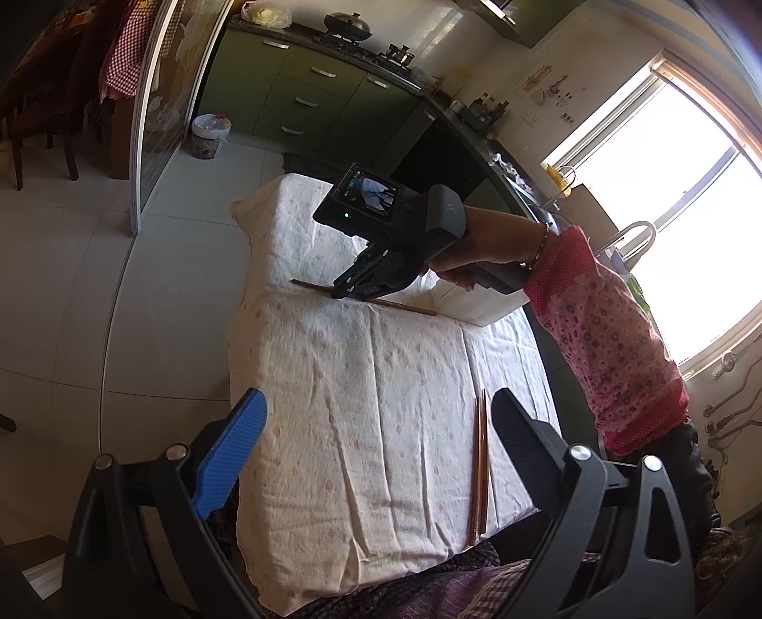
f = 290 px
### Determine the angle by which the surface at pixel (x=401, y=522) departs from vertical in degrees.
90

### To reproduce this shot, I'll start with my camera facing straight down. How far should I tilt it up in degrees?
46

